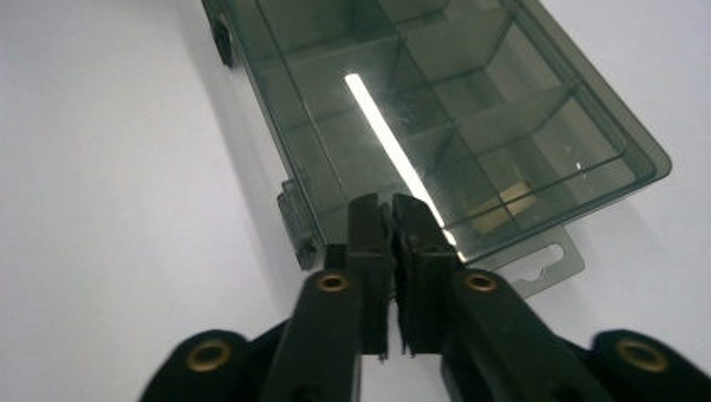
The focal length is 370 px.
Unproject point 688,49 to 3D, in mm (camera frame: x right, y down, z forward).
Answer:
(211, -96, 230)

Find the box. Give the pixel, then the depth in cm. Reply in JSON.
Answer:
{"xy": [436, 92], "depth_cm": 19.8}

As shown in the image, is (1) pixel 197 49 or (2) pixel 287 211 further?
(1) pixel 197 49

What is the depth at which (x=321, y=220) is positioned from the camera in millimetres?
102

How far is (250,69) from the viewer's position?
0.467 ft

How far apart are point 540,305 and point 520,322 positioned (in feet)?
0.394

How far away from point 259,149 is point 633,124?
0.162 meters

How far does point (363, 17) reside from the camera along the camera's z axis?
190mm

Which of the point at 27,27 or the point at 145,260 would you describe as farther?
the point at 27,27

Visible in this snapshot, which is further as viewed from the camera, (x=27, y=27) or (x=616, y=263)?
(x=27, y=27)

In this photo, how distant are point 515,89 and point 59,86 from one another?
236 millimetres

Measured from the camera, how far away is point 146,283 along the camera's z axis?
5.85 inches

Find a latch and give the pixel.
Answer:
(295, 220)

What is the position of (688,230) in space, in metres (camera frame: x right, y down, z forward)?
(0.166, 0.015, 0.181)

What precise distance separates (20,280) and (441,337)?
0.166 metres

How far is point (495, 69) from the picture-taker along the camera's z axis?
0.205 m

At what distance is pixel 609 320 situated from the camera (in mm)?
161

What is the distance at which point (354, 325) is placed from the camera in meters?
0.059

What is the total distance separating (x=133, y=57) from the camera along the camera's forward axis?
19.3 centimetres
